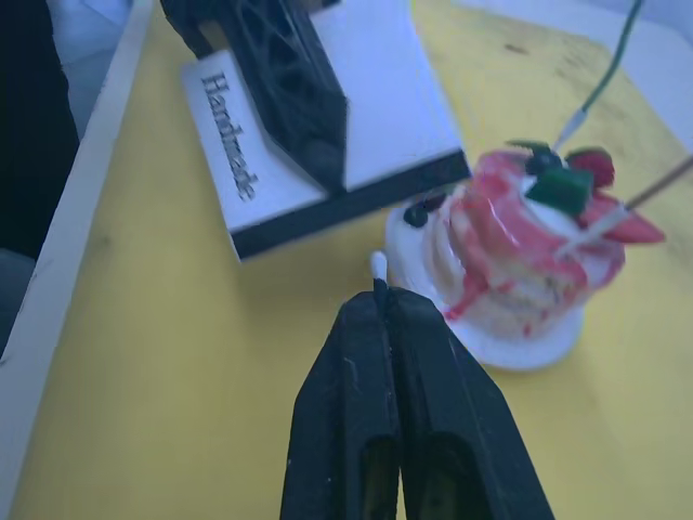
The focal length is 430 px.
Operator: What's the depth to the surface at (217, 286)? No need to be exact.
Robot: 194mm
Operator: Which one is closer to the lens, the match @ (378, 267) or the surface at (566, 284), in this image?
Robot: the match @ (378, 267)
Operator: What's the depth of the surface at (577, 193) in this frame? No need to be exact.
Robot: 169mm
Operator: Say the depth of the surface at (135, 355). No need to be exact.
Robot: 169mm
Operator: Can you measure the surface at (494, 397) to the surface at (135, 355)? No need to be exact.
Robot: 150mm
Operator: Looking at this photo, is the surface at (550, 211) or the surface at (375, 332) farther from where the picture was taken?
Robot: the surface at (550, 211)
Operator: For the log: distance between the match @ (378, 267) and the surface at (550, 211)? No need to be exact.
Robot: 92mm
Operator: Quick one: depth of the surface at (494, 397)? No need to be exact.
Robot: 65mm
